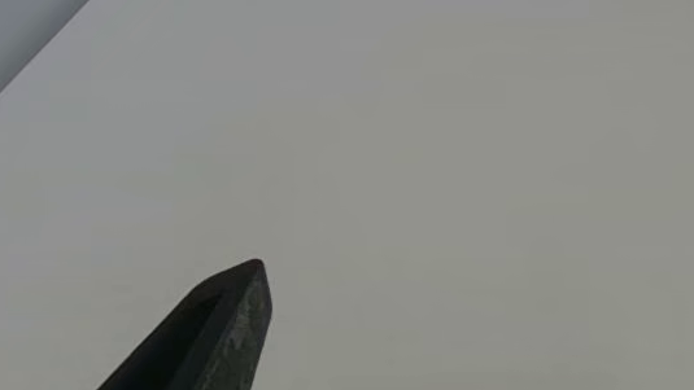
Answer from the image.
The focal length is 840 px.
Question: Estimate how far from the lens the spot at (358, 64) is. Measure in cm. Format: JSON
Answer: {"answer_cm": 43.6}

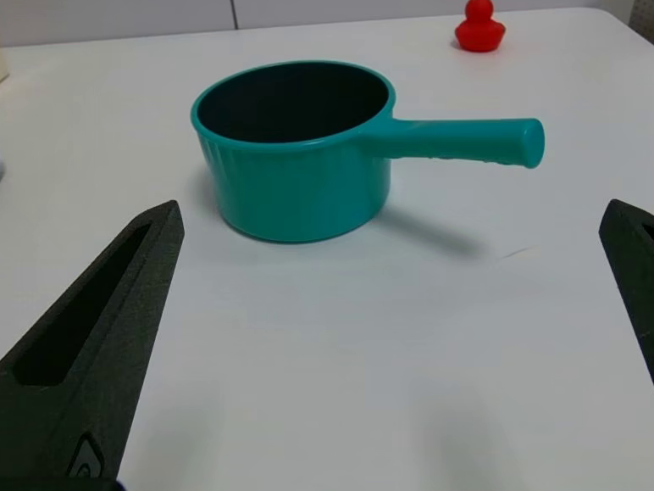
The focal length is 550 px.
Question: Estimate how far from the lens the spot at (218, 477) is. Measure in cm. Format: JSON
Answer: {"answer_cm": 20.2}

